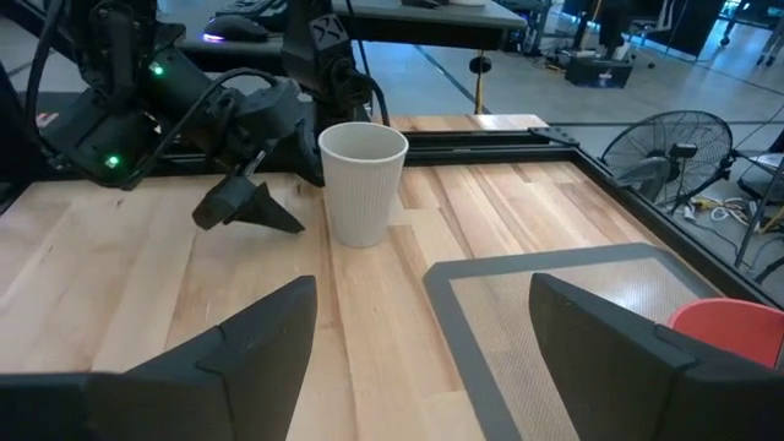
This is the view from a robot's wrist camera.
Along its longest axis, how long is the white ribbed cup near x=363, y=184, in mm? Format: JSON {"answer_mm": 127}
Measure the width of the white ribbed cup near x=363, y=184 from the image. Report lengths in mm. Format: JSON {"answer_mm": 73}
From the camera, how far is the red bowl near x=735, y=325, in mm? Format: JSON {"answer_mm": 290}
